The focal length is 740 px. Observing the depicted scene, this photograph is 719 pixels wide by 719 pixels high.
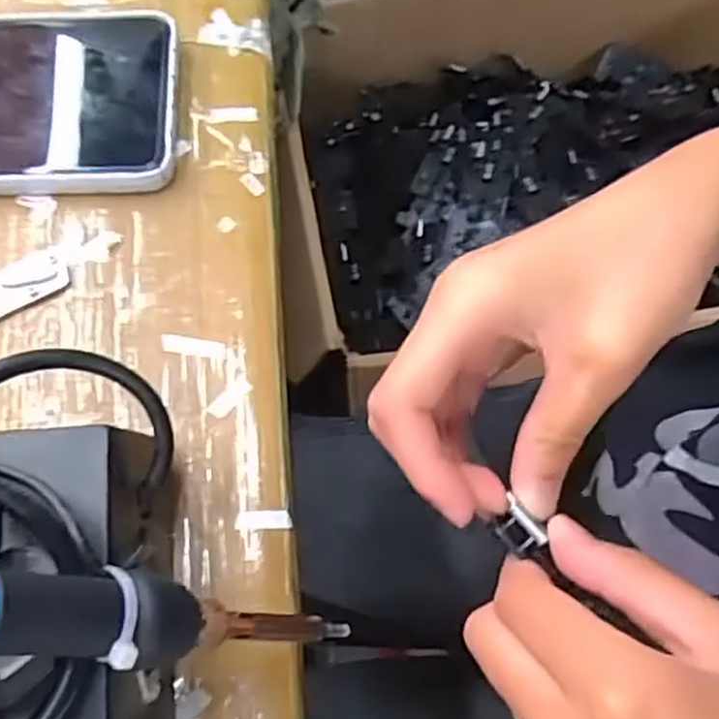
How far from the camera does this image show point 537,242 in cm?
21.9

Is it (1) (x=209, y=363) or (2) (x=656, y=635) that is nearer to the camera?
(2) (x=656, y=635)

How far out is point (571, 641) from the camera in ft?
0.600

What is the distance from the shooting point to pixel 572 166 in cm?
85.3

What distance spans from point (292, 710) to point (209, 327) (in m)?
0.136

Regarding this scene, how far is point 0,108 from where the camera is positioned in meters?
0.287

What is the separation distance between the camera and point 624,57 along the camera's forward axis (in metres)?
1.016

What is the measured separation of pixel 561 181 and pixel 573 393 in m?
0.671

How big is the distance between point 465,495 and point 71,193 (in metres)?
0.190

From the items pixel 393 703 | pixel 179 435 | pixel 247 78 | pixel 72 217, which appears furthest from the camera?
pixel 393 703

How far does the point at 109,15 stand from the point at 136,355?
0.478 feet

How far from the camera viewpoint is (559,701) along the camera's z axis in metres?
0.174

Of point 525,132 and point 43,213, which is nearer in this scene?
point 43,213

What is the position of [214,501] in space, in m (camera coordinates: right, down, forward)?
(-0.050, 0.049, 0.245)

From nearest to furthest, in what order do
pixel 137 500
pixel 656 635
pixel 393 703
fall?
1. pixel 656 635
2. pixel 137 500
3. pixel 393 703

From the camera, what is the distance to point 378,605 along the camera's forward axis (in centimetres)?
45.9

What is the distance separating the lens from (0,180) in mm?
278

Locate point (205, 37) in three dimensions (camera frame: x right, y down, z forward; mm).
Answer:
(-65, -133, 323)

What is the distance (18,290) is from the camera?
267 mm

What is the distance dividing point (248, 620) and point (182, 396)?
0.092 m

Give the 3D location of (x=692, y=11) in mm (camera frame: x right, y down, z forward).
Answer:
(393, -409, 984)

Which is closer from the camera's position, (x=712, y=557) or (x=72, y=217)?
(x=72, y=217)

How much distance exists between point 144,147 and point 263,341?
0.290 feet
